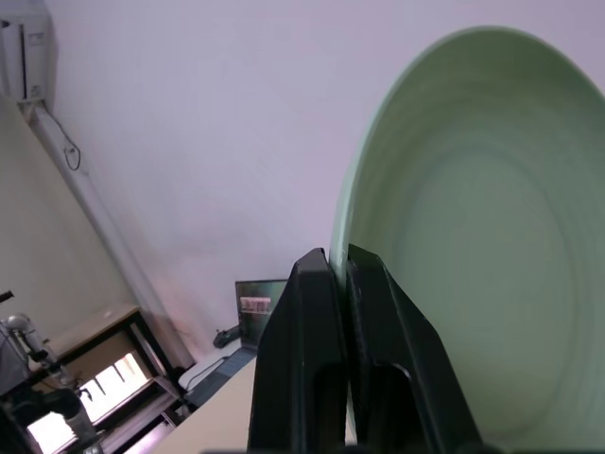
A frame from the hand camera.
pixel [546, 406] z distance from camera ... 0.15 meters.
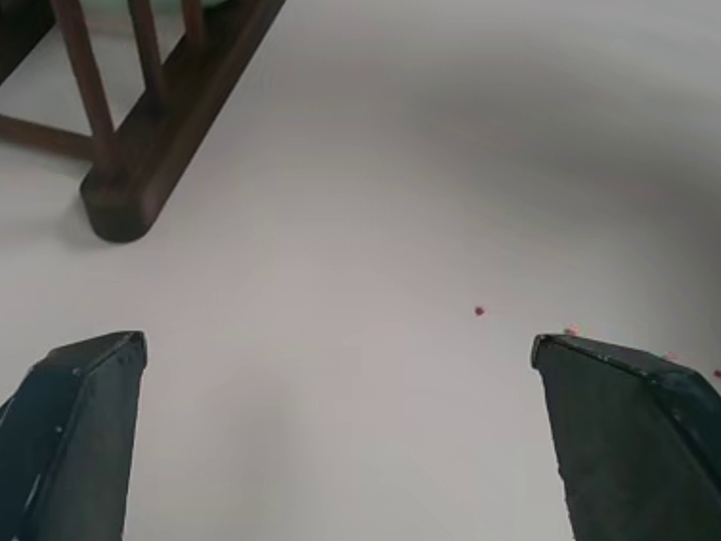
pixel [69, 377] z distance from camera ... 0.07 meters.
